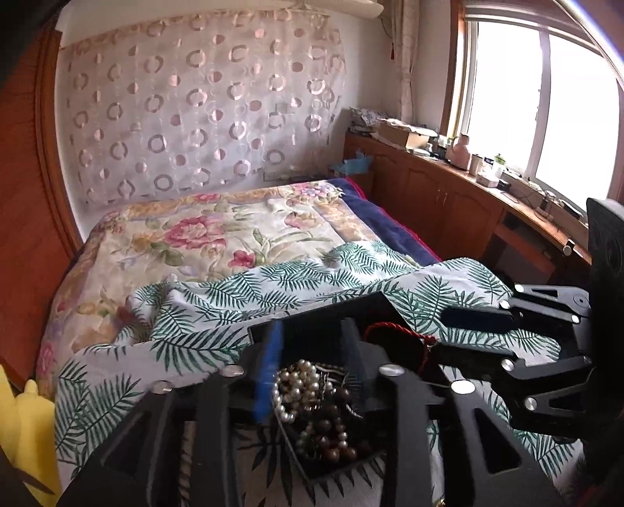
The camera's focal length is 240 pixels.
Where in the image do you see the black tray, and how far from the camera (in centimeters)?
(312, 323), 20 centimetres
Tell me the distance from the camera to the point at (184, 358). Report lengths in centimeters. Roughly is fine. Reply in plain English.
From the viewpoint of this photo, the point at (184, 358) is 20 centimetres away.
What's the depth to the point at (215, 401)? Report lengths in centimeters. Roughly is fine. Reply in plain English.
From the viewpoint of this photo, the point at (215, 401) is 6 centimetres away.
